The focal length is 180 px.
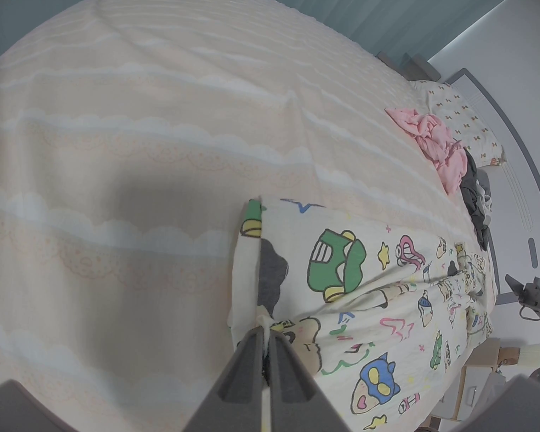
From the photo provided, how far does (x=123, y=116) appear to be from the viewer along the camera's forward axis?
0.105 metres

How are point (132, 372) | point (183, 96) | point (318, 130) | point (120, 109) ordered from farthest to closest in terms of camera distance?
point (318, 130) > point (183, 96) > point (120, 109) > point (132, 372)

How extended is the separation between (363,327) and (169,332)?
12.0 centimetres

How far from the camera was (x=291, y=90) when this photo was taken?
0.200 meters

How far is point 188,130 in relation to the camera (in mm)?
122

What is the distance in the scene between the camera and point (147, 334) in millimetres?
68

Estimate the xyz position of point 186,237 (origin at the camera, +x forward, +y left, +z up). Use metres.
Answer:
(0.098, 0.047, -0.011)

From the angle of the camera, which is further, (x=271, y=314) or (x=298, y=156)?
(x=298, y=156)

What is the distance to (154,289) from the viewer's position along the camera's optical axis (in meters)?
0.080

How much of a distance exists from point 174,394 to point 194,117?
181 millimetres

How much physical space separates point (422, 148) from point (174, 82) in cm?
51.6

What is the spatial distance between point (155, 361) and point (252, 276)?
68mm

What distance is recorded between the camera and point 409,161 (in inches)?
11.11

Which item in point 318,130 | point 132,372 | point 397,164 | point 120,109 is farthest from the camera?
point 397,164

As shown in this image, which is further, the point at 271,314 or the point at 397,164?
the point at 397,164

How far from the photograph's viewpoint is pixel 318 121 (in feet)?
0.639

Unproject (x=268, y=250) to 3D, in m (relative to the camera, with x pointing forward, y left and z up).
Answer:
(0.096, 0.001, -0.018)

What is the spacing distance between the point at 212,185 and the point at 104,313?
96 millimetres

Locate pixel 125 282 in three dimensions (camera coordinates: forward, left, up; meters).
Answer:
(0.075, 0.074, -0.033)

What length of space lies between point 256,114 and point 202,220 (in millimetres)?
111

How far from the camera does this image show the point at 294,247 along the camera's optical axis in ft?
0.332

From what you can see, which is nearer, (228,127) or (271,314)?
(271,314)

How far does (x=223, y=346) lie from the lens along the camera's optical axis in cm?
8.1
